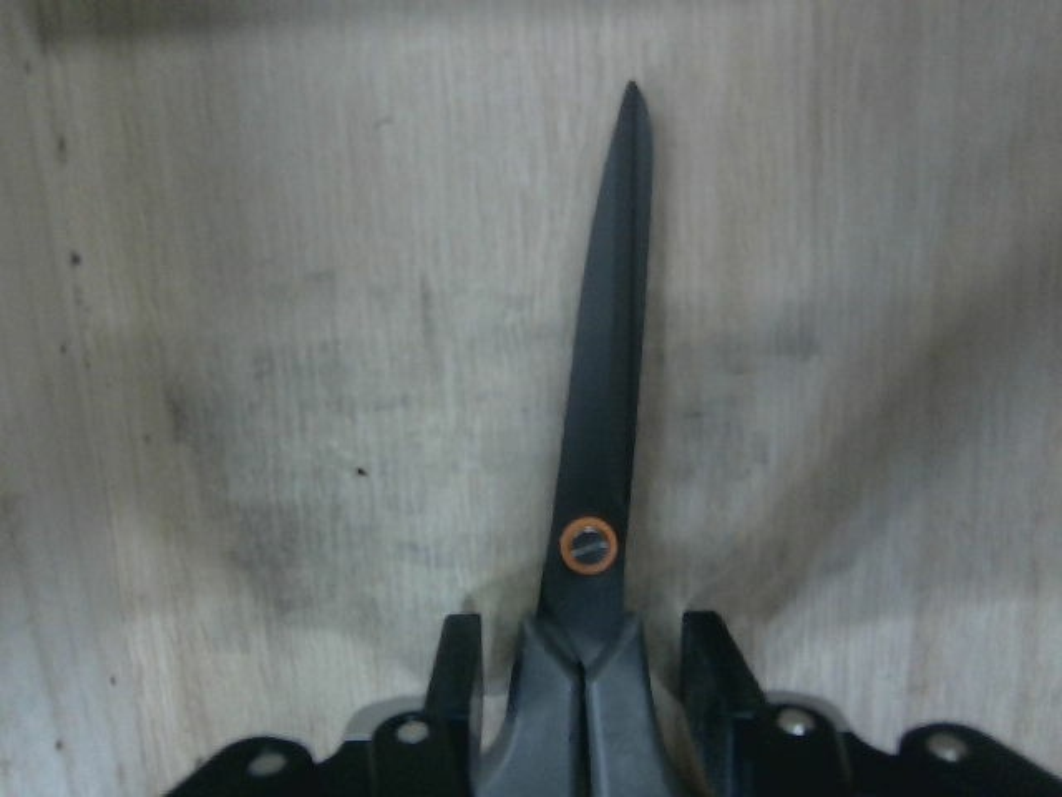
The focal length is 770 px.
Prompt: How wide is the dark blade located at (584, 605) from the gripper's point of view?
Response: Around 1 centimeter, I'd say.

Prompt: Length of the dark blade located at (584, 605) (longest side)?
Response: I'd say 9 centimeters.

